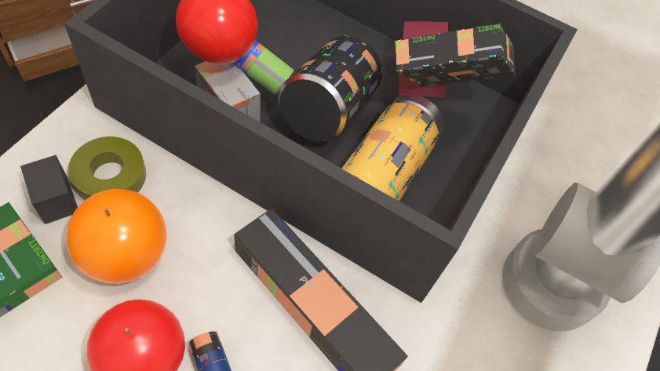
The battery at pixel <264, 67> is more remote from the camera than the box at pixel <318, 302> by three inches.
The spot at pixel <326, 50> is more remote from the camera than the spot at pixel <364, 329> by four inches.
The spot at pixel <580, 295> is more remote from the camera than the spot at pixel <119, 365> by four inches.
The spot at pixel <431, 194> is more remote from the camera than the spot at pixel <389, 233> by five inches.
Along the camera's viewing axis, the block at pixel <49, 189> is twenty-one inches out.
The image puts the spot at pixel <345, 352> at a depth of nineteen inches.
As the crow flies, the block at pixel <49, 189> to the battery at pixel <264, 67> is nine inches.
